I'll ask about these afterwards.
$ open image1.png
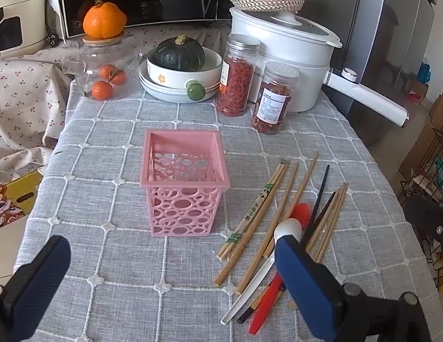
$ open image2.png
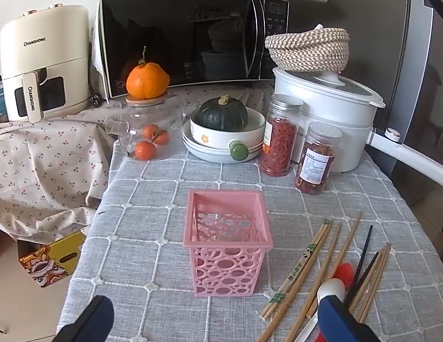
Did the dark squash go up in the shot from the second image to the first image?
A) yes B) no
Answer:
A)
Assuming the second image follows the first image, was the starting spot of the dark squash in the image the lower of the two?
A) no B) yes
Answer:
A)
